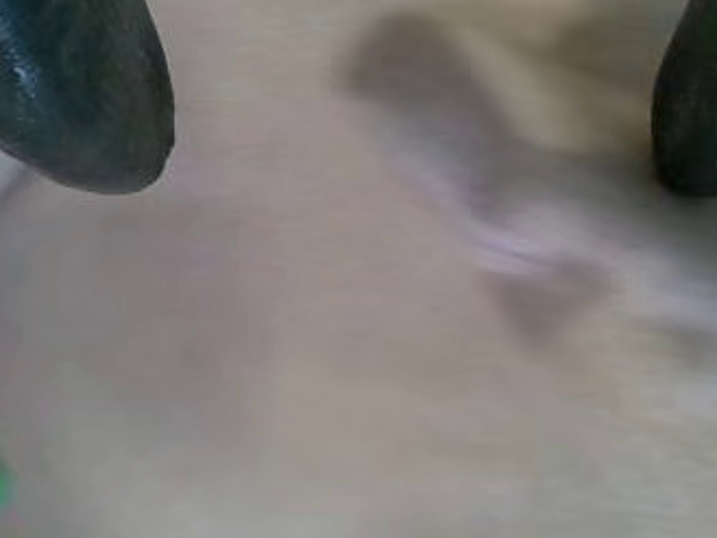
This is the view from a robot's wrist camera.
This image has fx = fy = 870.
What is the depth value of the spot at (140, 504)? [mm] Roughly is fine.

415

What is the depth value of the spot at (402, 512)? [mm] Roughly is fine.

314

What is the depth value of the spot at (428, 316)? [mm] Roughly is fine.

268

What is the depth value of the spot at (77, 345)? [mm] Roughly is fine.

387

